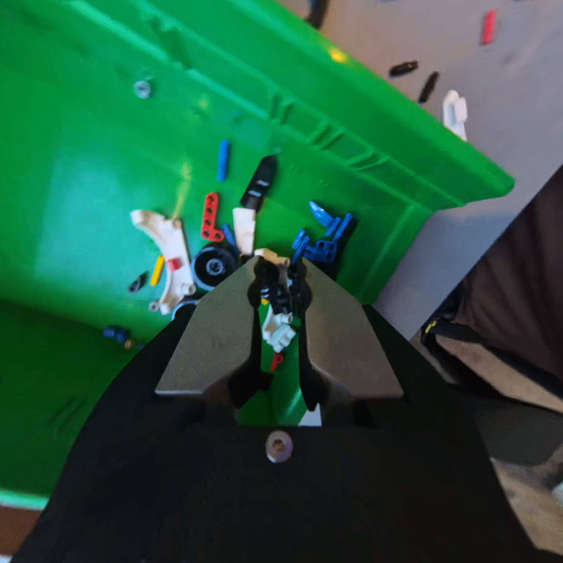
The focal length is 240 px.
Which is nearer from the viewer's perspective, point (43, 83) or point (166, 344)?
point (166, 344)

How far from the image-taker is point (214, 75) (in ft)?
0.331

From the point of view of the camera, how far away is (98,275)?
177 mm

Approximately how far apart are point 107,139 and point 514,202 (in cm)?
30.6

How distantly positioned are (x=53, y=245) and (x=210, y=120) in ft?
0.461

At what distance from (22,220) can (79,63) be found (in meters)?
0.105

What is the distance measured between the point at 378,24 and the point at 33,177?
24.0 cm

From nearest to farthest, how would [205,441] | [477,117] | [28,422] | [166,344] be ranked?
[205,441] → [166,344] → [28,422] → [477,117]

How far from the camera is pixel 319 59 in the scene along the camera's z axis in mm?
68

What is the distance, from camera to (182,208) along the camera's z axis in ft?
0.552

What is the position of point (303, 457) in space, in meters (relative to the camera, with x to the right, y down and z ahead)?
(0.004, 0.036, 0.048)

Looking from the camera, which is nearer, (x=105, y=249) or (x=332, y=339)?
(x=332, y=339)

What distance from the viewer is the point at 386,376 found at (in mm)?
68

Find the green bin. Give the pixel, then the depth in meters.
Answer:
(91, 152), 0.152 meters

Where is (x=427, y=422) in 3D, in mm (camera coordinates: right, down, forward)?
(36, 34, 58)

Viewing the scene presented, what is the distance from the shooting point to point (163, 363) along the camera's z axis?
0.071 meters

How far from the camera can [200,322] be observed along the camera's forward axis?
8.6 cm

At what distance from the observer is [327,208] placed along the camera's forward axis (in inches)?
7.06
